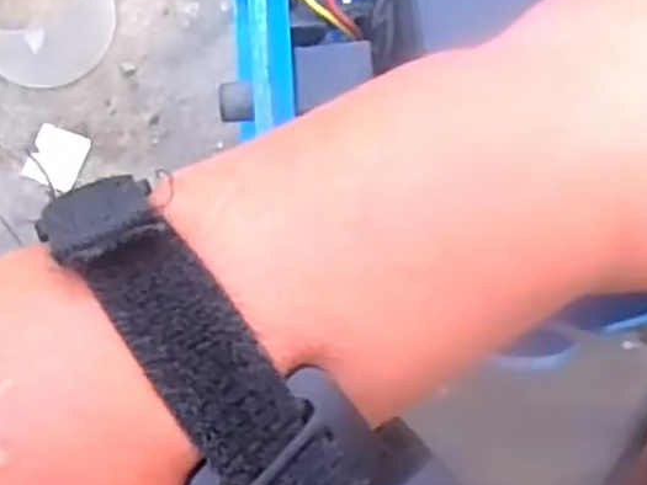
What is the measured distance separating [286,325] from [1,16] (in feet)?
1.931

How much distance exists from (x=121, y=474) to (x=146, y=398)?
0.047 feet

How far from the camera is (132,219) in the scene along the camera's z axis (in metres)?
0.162

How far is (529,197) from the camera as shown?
0.188 meters

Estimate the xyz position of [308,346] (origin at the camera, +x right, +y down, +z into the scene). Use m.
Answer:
(-0.004, 0.020, 0.170)

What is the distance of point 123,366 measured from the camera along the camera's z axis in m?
0.159

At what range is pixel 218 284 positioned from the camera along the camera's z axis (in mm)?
168

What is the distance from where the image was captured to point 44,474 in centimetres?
14.9

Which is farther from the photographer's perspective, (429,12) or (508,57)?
(429,12)

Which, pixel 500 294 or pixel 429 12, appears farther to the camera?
pixel 429 12

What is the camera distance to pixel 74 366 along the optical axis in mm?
156

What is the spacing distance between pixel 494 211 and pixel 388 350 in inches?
1.38

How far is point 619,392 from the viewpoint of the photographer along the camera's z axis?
69.7cm

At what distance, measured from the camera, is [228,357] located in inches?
6.42

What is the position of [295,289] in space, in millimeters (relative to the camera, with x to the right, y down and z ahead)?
(-6, 9, 170)

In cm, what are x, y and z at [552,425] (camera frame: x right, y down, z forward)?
(15.9, 13.3, 69.5)

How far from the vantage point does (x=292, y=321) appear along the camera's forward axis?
0.554 ft

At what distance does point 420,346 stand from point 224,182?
0.050 meters

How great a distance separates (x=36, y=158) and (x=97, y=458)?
54.5cm

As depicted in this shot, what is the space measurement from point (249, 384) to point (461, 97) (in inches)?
3.02
